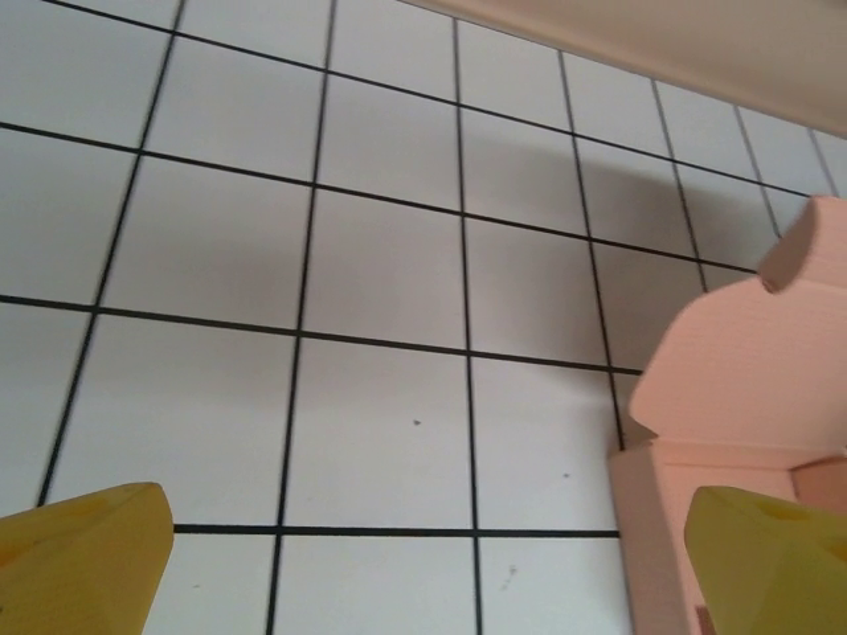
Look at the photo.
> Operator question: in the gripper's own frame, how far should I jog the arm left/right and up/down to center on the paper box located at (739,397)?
It's 168 mm right and 88 mm down in the gripper's frame.
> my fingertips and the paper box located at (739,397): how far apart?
About 250 mm straight-line.
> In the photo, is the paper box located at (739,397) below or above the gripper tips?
The paper box located at (739,397) appears above the gripper tips in the photo.
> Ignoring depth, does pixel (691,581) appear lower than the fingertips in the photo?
Yes.
